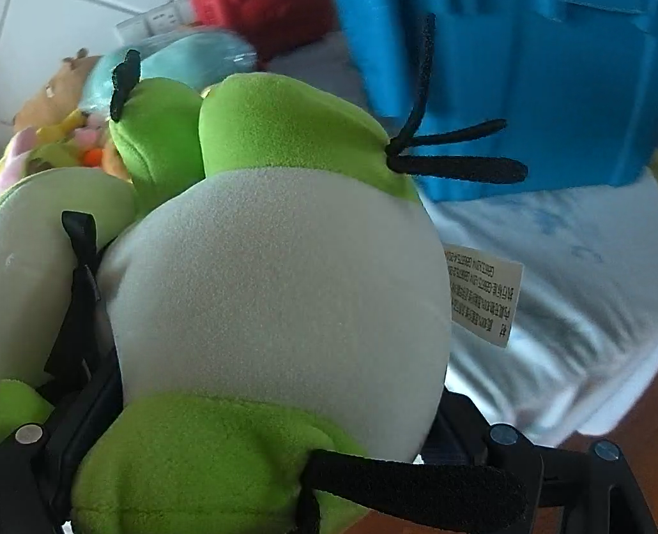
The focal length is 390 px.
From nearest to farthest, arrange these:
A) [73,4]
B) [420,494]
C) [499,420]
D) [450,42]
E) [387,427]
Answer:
[420,494]
[387,427]
[450,42]
[499,420]
[73,4]

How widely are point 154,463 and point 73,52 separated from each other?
1.074m

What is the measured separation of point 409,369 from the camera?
0.300 ft

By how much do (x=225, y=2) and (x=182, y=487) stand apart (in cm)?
79.7

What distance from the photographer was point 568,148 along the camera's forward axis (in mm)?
361

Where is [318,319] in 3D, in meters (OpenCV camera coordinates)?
(-0.002, 0.012, 0.086)

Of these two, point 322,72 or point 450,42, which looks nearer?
point 450,42

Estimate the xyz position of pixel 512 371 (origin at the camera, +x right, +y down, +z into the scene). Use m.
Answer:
(0.170, 0.096, 0.327)

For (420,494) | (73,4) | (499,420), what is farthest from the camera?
(73,4)

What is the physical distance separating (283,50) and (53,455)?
869 mm

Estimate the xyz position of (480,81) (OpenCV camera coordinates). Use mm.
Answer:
(135, -155, 295)

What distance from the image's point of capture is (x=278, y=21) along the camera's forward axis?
694mm

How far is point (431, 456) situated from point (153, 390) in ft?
0.229

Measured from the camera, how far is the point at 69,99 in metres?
0.632

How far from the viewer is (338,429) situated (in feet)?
0.261

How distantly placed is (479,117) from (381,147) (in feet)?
0.871

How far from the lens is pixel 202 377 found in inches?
3.16

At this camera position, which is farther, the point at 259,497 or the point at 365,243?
the point at 365,243

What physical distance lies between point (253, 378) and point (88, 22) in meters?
1.041

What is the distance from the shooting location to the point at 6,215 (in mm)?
99

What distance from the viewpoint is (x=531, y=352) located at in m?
0.333

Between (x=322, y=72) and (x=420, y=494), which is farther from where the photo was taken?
(x=322, y=72)

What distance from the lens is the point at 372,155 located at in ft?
0.371
